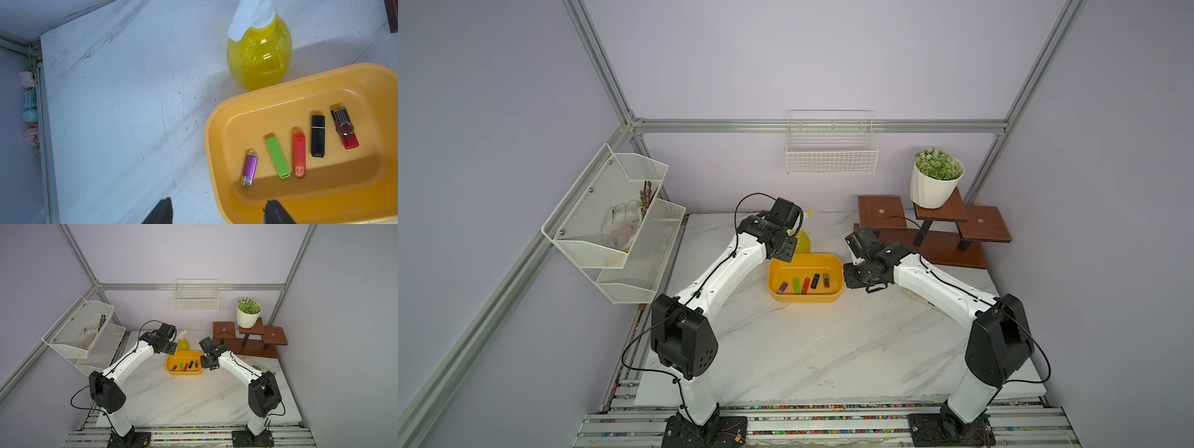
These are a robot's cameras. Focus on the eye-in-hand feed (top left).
(1) In this image, how far are the gripper's fingertips from the yellow spray bottle near column 259, row 58?
Solution: The fingertips are 6.3 inches from the yellow spray bottle near column 259, row 58.
